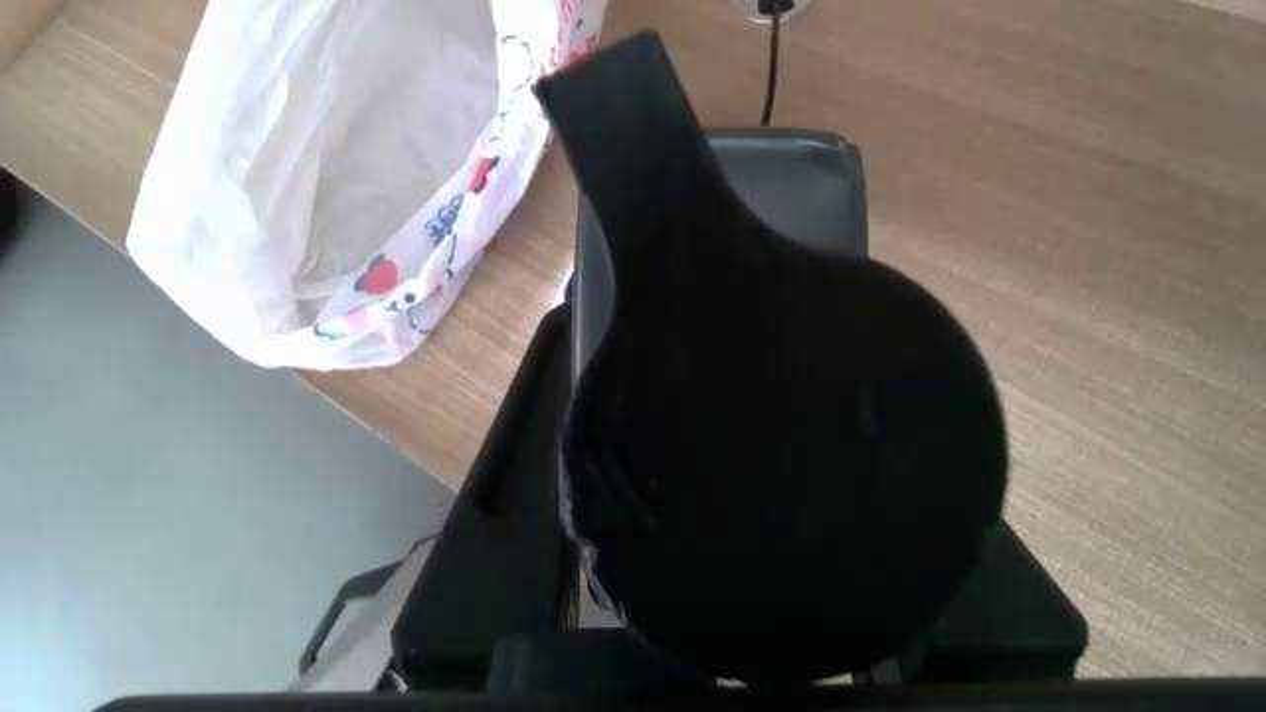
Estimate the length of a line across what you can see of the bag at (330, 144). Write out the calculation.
Actual size: about 20.6 cm
Edges: (176, 87), (508, 211)
Size in the image = sqrt((508 - 176)^2 + (211 - 87)^2) = 354 px
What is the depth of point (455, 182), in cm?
44.2
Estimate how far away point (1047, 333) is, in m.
0.353
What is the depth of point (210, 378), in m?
1.217
